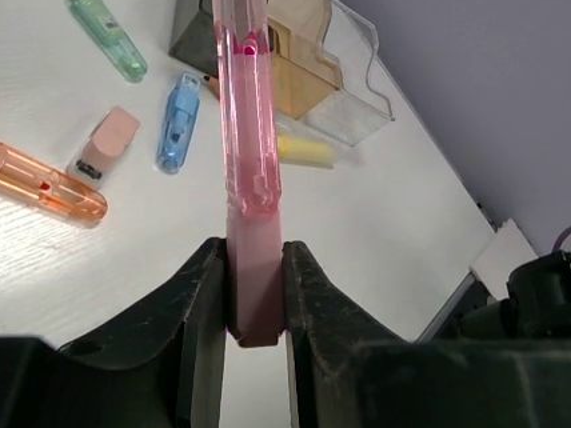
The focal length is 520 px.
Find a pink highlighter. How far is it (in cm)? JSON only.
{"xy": [254, 232], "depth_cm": 12.7}
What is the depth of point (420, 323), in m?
0.53
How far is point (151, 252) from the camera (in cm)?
37.3
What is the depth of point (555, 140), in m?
0.71
